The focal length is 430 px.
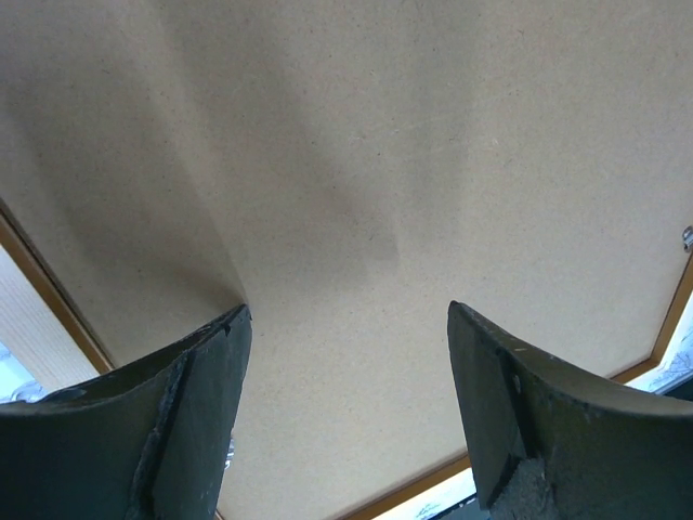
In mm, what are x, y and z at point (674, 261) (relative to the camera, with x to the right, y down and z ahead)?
(210, 0, 274)

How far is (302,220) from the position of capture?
6.01 inches

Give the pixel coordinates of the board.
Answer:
(380, 161)

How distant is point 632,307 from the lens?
0.932 feet

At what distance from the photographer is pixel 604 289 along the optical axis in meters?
0.258

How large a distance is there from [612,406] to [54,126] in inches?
5.42

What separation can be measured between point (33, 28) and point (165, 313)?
3.51 inches

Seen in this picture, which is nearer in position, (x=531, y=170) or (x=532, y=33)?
(x=532, y=33)

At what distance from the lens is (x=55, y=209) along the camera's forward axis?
0.119 m

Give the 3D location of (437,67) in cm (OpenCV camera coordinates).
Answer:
(2.9, -6.6, 14.3)

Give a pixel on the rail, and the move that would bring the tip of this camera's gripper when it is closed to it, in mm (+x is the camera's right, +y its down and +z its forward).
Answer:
[43, 288], offset (-91, -11, -23)

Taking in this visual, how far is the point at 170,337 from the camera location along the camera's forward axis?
0.507 ft

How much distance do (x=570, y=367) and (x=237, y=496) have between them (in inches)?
7.70

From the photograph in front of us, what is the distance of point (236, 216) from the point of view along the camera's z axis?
142 millimetres

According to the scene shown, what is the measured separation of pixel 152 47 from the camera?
109 millimetres

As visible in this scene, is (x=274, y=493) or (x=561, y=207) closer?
(x=561, y=207)

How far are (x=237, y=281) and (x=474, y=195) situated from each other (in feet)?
0.334

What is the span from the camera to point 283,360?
0.599 feet
